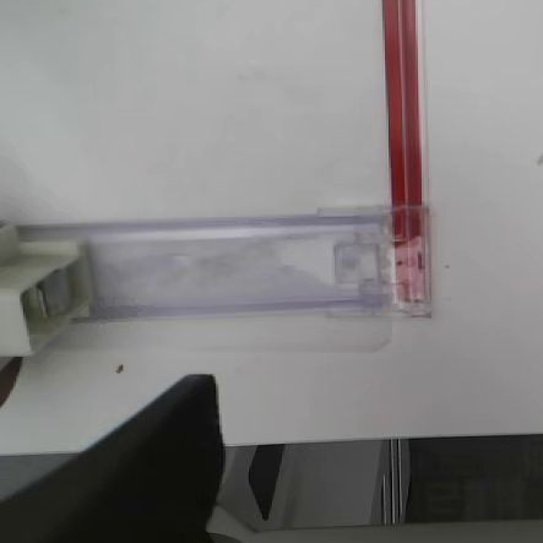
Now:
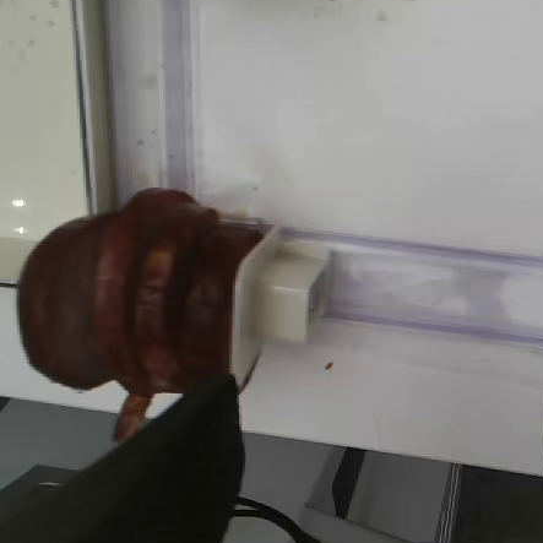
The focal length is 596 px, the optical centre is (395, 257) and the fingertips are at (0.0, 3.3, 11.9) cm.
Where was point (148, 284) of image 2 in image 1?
out of view
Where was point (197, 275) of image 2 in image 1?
out of view
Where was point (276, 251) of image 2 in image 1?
[12, 255]
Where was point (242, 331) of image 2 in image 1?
out of view
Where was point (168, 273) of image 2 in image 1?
out of view
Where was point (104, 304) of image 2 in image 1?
out of view
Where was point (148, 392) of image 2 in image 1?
out of view
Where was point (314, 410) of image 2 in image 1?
[116, 418]
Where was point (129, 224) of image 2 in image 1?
out of view
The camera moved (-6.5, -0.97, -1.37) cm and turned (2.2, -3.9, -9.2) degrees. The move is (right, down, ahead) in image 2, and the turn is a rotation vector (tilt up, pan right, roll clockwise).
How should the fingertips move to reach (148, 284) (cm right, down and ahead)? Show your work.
In image 1: out of view, so can't triangulate
Estimated depth ≈ 16.2 cm
Right of the camera = (x - centre x) · depth / focal length = (148 - 395) · 16.2 / 596 = -6.7 cm
Down from the camera = (y - centre y) · depth / focal length = (284 - 257) · 16.2 / 596 = 0.7 cm
Offset = (right, down, depth) - fingertips = (-6.7, 0.7, 16.2) - (0.0, 3.3, 11.9) = (-6.7, -2.6, 4.3) cm
Between the fingers? no
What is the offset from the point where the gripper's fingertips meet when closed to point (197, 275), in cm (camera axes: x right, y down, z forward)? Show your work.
In image 1: out of view, so can't triangulate
Estimated depth ≈ 16.6 cm
Right of the camera = (x - centre x) · depth / focal length = (197 - 395) · 16.6 / 596 = -5.5 cm
Down from the camera = (y - centre y) · depth / focal length = (275 - 257) · 16.6 / 596 = 0.5 cm
Offset = (right, down, depth) - fingertips = (-5.5, 0.5, 16.6) - (0.0, 3.3, 11.9) = (-5.5, -2.8, 4.7) cm
Between the fingers? no
